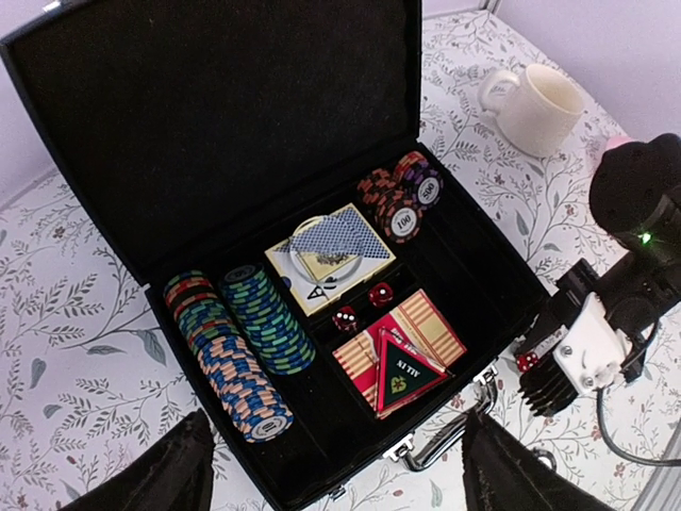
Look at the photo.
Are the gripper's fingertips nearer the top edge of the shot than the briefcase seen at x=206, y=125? no
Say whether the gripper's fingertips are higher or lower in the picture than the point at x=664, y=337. lower
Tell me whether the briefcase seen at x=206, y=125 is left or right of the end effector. left
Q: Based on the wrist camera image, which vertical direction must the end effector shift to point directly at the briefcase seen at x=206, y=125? up
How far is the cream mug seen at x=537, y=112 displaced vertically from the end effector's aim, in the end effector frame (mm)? 78 mm up
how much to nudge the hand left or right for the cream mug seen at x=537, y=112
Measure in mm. 233 mm to the right
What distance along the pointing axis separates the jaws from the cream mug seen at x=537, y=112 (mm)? 332 mm
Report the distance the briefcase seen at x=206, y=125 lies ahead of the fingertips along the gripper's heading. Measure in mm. 179 mm
